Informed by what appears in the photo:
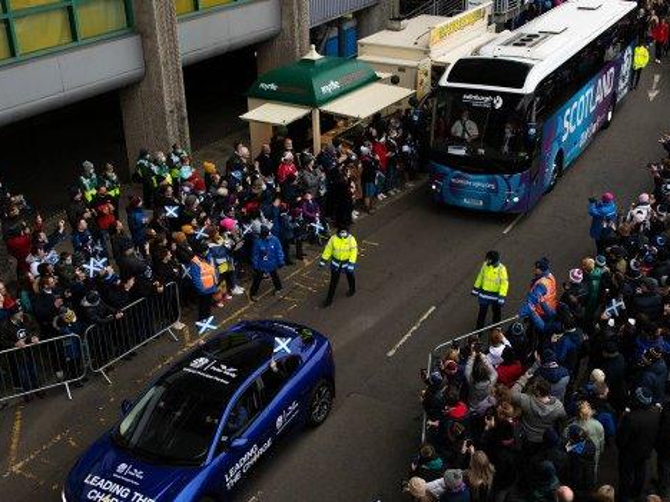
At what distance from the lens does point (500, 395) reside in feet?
28.1

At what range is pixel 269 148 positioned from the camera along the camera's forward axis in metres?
18.4

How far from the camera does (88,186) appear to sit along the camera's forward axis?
1544 cm

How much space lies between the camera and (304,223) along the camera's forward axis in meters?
15.4

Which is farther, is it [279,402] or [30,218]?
[30,218]

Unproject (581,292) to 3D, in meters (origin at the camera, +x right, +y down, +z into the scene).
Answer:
(3.44, 0.58, 10.81)

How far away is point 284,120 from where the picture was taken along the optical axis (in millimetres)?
17884

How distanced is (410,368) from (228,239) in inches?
161

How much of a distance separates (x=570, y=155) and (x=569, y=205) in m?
1.85

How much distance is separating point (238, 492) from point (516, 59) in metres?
10.6

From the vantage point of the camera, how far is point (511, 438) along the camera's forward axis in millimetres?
8166

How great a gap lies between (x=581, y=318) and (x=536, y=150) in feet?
20.6

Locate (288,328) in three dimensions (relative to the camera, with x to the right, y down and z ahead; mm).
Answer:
(-610, 1017, 10375)

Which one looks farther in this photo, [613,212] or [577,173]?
[577,173]

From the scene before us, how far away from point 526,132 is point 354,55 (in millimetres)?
13535

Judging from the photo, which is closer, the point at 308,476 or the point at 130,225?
the point at 308,476

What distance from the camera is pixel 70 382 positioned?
38.4 feet

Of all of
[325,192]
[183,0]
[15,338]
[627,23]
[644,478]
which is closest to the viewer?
[644,478]

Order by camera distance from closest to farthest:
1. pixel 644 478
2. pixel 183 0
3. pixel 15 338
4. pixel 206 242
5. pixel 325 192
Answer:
pixel 644 478 → pixel 15 338 → pixel 206 242 → pixel 325 192 → pixel 183 0

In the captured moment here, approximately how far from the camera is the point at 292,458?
10043 millimetres

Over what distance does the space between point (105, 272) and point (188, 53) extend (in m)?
9.35

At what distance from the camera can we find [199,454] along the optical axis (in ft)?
27.9

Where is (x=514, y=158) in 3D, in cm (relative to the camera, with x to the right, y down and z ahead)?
(360, -187, 1562)
